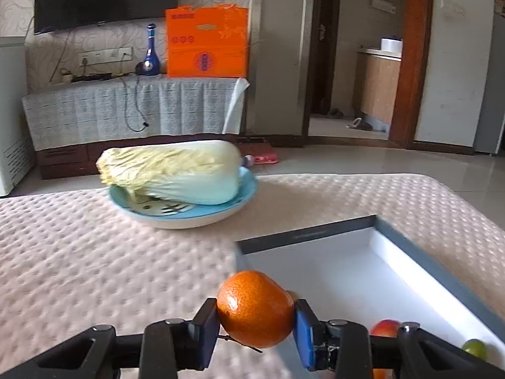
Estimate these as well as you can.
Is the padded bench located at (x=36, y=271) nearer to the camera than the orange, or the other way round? The orange.
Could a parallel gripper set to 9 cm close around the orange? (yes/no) Yes.
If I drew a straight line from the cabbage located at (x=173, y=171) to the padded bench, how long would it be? Around 20.7 cm.
